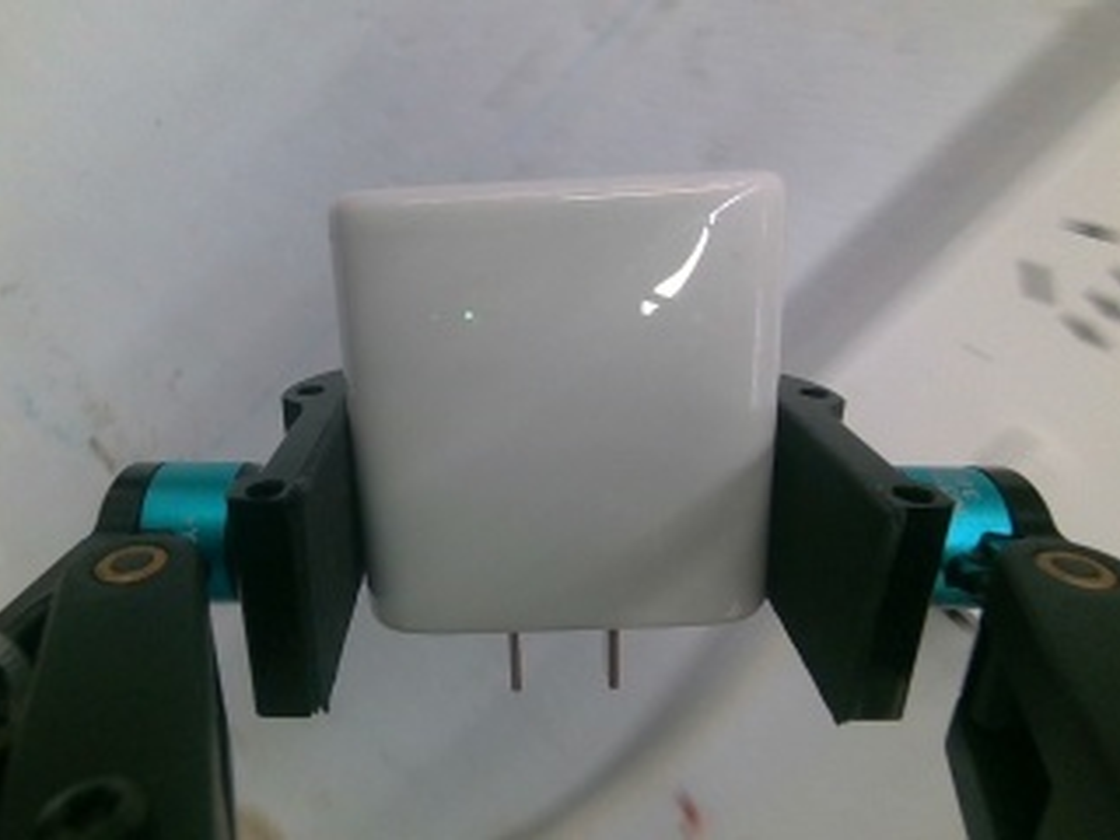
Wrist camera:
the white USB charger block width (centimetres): 5.1
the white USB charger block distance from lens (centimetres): 8.6
